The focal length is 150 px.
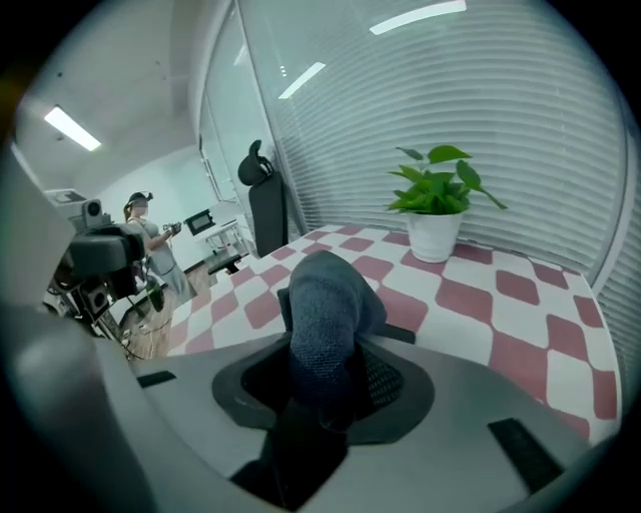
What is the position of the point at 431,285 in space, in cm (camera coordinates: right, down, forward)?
(17.2, 4.6, 20.7)

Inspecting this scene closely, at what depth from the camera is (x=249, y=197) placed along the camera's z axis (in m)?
0.882

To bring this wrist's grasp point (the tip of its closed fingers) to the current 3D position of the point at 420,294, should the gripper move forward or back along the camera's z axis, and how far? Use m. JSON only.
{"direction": "forward", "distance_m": 0.094}

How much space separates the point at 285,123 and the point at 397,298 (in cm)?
75.1

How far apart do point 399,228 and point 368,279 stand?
0.756ft

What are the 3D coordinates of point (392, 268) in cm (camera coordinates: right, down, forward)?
(13.3, 2.3, 27.1)

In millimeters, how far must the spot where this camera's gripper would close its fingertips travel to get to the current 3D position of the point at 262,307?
190

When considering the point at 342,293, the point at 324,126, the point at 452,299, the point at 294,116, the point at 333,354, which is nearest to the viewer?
the point at 333,354

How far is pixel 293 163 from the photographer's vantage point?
0.624 meters

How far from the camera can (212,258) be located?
3.018 meters

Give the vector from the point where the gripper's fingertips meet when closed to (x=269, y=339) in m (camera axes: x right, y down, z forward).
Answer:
(-0.026, -0.001, -0.021)

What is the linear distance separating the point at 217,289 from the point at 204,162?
12.024 ft

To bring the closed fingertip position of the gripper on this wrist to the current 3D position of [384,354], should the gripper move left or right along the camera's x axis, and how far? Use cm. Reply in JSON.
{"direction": "right", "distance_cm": 3.9}

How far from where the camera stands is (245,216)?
3.423 feet

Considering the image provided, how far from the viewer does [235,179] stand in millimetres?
1268

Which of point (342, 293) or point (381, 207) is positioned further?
point (381, 207)

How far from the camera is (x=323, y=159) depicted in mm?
497

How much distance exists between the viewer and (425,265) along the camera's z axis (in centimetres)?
25.1

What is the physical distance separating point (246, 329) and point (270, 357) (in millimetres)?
192

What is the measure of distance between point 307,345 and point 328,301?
30mm

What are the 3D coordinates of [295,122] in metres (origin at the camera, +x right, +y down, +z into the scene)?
(-0.105, -0.530, 0.479)

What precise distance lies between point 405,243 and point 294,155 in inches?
22.97

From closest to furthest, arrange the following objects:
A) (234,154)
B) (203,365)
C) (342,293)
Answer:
(203,365) → (342,293) → (234,154)

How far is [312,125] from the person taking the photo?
0.438m

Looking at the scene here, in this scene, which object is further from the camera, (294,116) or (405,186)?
(294,116)

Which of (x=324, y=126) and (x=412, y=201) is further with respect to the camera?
(x=324, y=126)

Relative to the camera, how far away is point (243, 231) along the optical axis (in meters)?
1.275
